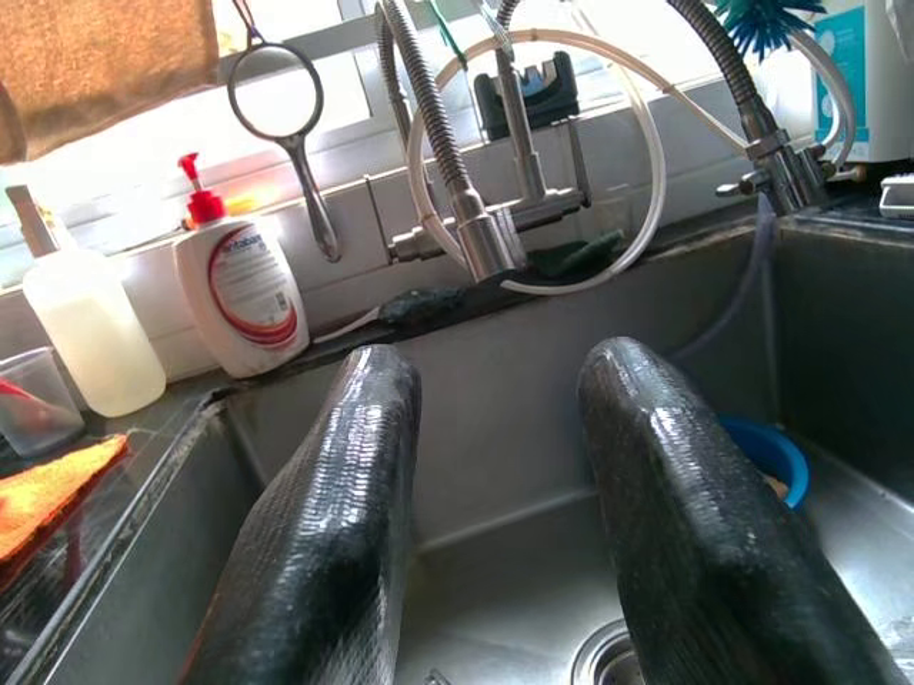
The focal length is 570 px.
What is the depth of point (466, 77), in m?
0.519
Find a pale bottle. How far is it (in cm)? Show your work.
Pixel: (83, 327)
Endpoints: (23, 187), (134, 409)
Size in the image = √((134 − 23)² + (409 − 187)²) = 248 px
Actual size ≈ 19.4 cm
Depth = focal length × actual size ÷ size in the image = 570 × 19.4 ÷ 248 = 44.6 cm
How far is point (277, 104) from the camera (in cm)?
49.1
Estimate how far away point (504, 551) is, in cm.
52.1
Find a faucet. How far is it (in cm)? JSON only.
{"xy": [490, 243], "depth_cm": 28.6}
